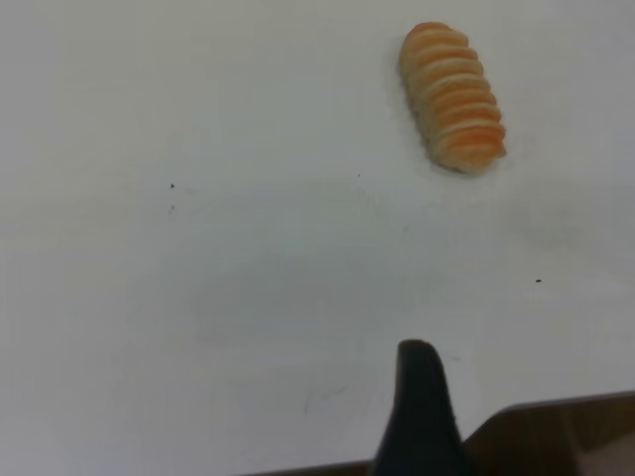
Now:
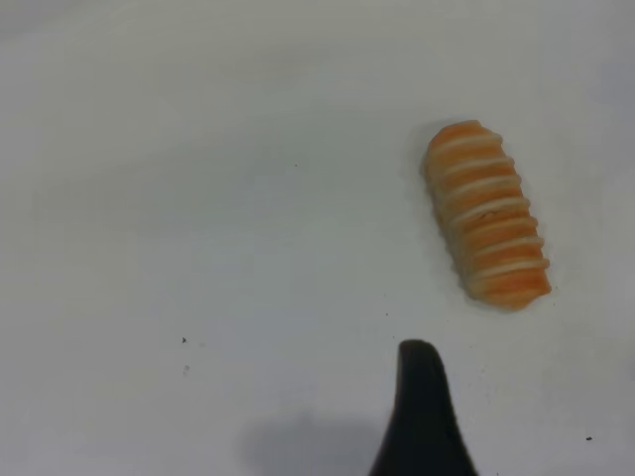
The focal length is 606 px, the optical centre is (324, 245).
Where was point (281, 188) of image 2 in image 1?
[275, 79]
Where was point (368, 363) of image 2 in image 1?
[344, 207]
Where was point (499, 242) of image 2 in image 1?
[460, 105]
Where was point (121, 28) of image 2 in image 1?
out of view
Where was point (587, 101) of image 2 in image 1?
[539, 28]
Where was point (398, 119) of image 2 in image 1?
[379, 34]
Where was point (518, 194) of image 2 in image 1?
[479, 74]
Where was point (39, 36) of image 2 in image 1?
out of view
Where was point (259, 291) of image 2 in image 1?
[251, 152]
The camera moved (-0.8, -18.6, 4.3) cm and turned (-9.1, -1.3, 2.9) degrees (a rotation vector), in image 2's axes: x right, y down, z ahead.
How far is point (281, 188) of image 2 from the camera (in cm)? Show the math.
Same point in image 1: (275, 79)
Lens distortion: small
Without the rotation = (275, 79) rotated by (9.1, 1.3, -2.9) degrees = (275, -27)
Disparity in y = -27 - 188 = -215 px
Pixels from centre = -27 - 245 = -272 px
Depth = (focal length · move down - pixels from centre · move ahead) / disparity = (606 · (-18.6) - (-272) · 4.3) / (-215) = (-11271.6 - (-1169.6)) / (-215) = -10102 / (-215) = 47.0 cm
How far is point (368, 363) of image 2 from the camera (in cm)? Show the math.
Same point in image 1: (344, 207)
Lens distortion: small
Without the rotation = (344, 207) rotated by (9.1, 1.3, -2.9) degrees = (354, 107)
Disparity in y = 107 - 363 = -256 px
Pixels from centre = 107 - 245 = -138 px
Depth = (focal length · move down - pixels from centre · move ahead) / disparity = (606 · (-18.6) - (-138) · 4.3) / (-256) = (-11271.6 - (-593.4)) / (-256) = -10678.2 / (-256) = 41.7 cm
